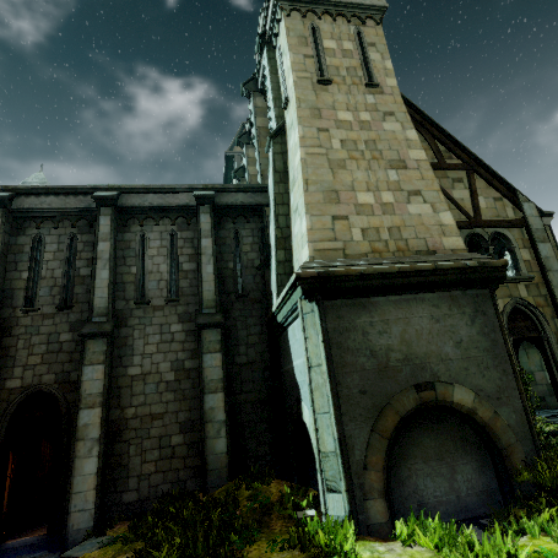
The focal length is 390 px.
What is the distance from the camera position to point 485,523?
759 centimetres

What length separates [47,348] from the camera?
12.2 meters

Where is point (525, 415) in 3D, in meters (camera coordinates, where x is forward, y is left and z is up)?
(8.54, -5.37, -2.91)

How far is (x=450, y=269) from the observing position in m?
9.05

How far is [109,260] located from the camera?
12.8m

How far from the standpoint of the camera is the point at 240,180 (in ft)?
73.8

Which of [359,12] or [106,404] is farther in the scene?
[359,12]

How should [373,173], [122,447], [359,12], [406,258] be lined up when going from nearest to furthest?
[406,258], [373,173], [122,447], [359,12]

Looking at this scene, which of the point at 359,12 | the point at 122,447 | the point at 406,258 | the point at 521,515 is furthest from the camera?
the point at 359,12

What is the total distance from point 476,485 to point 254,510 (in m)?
4.64

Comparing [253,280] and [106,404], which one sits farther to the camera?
[253,280]

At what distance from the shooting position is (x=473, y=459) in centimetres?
841

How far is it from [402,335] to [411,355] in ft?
1.46

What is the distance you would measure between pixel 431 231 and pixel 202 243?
24.3 feet

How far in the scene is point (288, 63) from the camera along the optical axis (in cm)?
1176

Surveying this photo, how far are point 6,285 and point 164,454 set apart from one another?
23.3ft

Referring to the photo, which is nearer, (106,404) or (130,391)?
(106,404)

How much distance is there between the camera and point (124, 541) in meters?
8.71

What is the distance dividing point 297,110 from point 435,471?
31.5 feet

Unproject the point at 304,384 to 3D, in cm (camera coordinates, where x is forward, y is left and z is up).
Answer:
(960, -64, -247)

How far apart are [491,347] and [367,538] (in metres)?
4.75

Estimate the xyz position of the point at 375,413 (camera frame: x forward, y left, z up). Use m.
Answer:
(8.06, -1.97, -2.67)

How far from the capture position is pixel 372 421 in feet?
26.3
